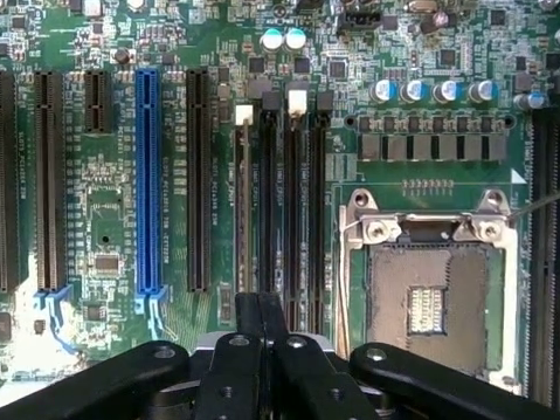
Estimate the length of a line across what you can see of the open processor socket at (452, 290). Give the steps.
True size ≈ 7.6 cm
Opposite edges: (339, 289), (517, 291)
Size in pixels = sqrt((517 - 339)^2 + (291 - 289)^2) = 178 px
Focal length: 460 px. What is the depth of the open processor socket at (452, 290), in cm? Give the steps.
Depth = focal length * true size / size in pixels = 460 * 7.6 / 178 = 19.6 cm
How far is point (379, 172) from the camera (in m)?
0.191
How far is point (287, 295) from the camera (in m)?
0.191
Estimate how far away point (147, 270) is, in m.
0.186
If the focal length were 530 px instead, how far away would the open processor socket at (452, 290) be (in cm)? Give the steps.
Depth = focal length * true size / size in pixels = 530 * 7.6 / 178 = 22.6 cm
